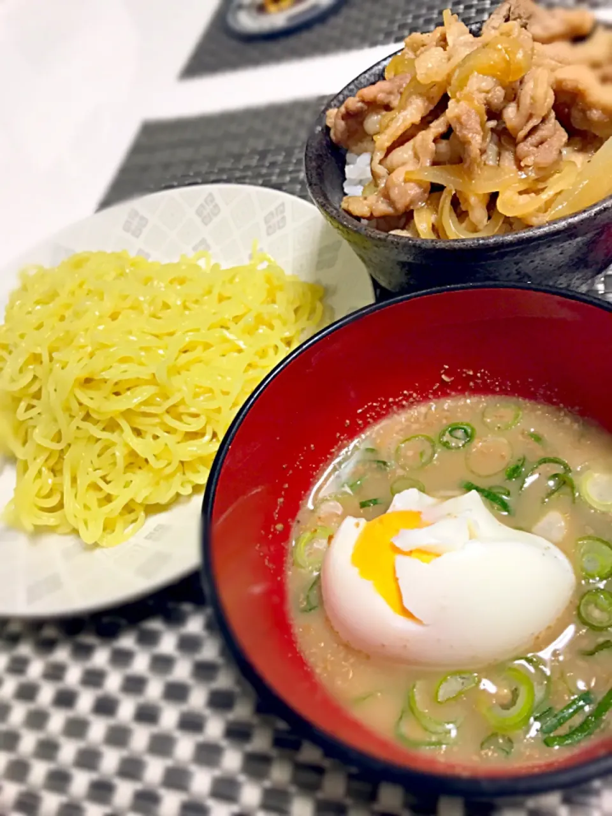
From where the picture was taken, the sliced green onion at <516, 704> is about 233 mm away.
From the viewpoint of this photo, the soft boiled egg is 240 mm away.
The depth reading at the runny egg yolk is 249 mm.
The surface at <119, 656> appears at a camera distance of 285 mm.
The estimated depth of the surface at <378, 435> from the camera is 297 mm.
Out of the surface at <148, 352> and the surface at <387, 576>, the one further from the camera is the surface at <148, 352>.
